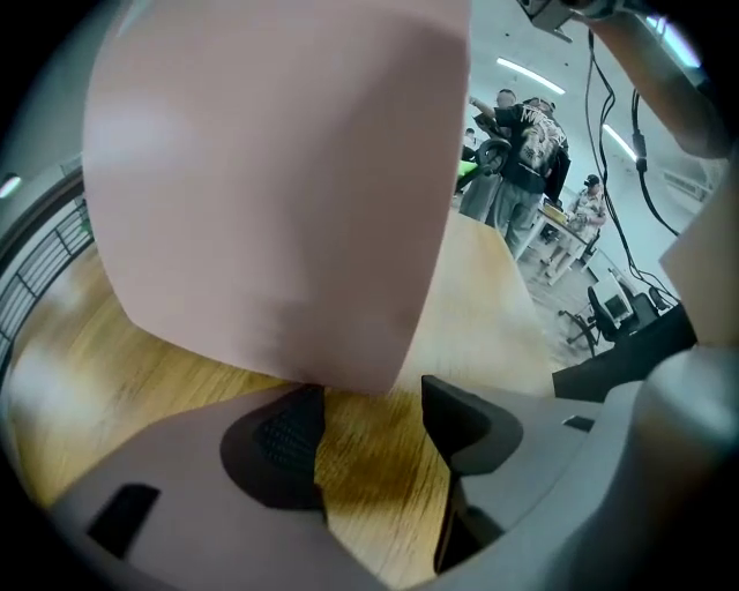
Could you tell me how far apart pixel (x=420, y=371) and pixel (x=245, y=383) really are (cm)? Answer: approx. 14.7 cm
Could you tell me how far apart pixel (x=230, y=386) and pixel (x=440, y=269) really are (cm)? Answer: approx. 25.2 cm
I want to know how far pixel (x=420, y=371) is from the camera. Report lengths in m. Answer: approx. 0.136 m
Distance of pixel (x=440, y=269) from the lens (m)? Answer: approx. 0.220 m
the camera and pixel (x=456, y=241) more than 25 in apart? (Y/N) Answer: N
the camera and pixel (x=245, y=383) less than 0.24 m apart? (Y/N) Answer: Y
